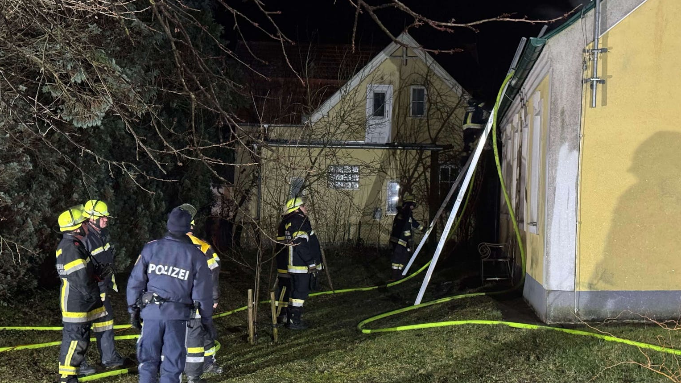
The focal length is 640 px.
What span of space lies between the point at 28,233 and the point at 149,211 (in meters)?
3.34

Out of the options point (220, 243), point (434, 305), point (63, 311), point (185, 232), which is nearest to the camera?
point (185, 232)

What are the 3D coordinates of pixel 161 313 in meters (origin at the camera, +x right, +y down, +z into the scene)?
(-1.50, 1.03, 5.35)

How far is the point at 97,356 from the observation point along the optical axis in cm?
791

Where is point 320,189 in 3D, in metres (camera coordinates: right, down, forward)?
(-0.59, -0.05, 19.15)

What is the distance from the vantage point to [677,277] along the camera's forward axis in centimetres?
734

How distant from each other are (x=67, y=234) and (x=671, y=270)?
263 inches

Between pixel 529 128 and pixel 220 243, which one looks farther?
pixel 220 243

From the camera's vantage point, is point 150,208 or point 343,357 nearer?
point 343,357

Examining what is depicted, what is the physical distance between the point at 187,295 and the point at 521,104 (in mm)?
7602

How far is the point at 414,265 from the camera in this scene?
51.0 feet

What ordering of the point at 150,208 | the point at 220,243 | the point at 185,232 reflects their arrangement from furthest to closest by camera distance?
the point at 220,243, the point at 150,208, the point at 185,232

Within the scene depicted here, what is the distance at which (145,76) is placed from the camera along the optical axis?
34.7 feet

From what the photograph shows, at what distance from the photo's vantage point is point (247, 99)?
16.8m

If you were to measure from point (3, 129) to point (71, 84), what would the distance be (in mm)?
1122

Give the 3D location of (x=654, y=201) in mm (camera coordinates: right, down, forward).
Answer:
(3611, 118, 7363)

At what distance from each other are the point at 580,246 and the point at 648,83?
2.03 metres

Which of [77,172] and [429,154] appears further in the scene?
[429,154]

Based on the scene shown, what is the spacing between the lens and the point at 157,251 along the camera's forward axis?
5.47 meters

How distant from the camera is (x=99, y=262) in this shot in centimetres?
700

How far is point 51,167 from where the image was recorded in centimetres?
1069

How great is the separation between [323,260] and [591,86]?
538 centimetres

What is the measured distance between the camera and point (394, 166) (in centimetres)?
1965
